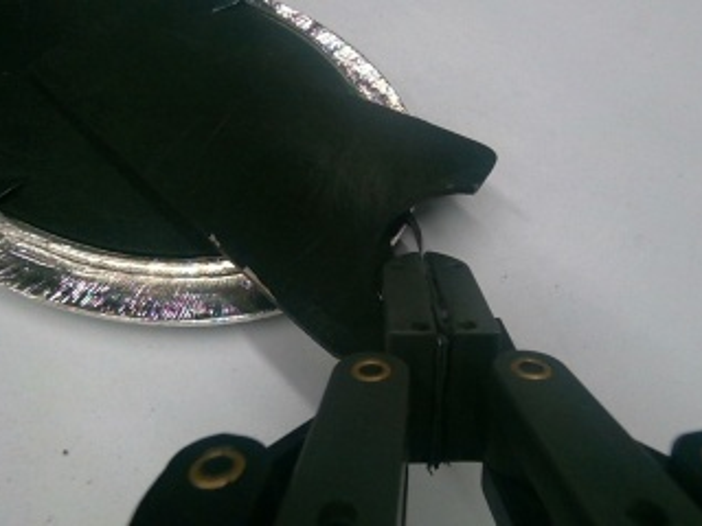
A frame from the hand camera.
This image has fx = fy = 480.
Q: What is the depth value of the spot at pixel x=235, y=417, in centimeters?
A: 10.5
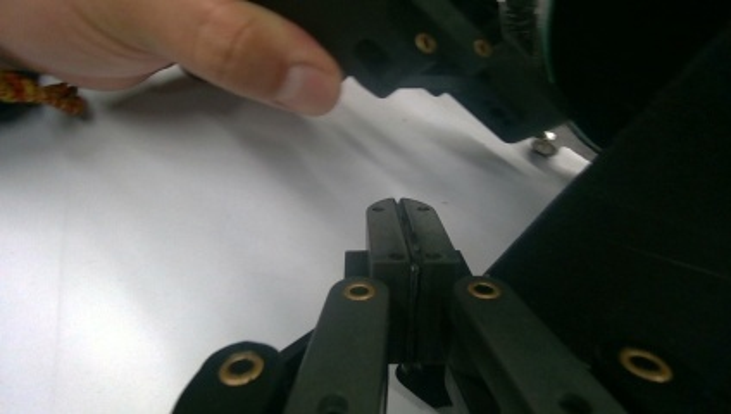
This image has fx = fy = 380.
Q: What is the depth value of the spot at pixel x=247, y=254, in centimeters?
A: 12.5
